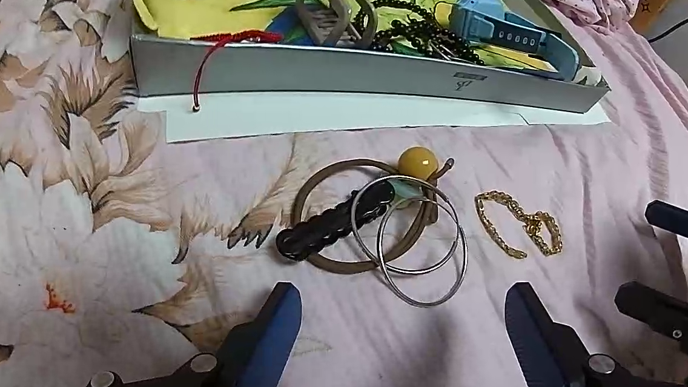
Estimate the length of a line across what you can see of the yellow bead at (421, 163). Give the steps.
Real size ≈ 1.9 cm
Endpoints: (399, 157), (440, 168)
Size in pixels = sqrt((440 - 399)^2 + (168 - 157)^2) = 42 px
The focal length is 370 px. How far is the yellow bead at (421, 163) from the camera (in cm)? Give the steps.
Depth = focal length * real size / size in pixels = 370 * 1.9 / 42 = 16.7 cm
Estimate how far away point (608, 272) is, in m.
0.199
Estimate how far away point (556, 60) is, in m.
0.228
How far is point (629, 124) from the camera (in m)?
0.325
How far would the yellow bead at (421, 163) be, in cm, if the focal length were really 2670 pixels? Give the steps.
Depth = focal length * real size / size in pixels = 2670 * 1.9 / 42 = 120.8 cm
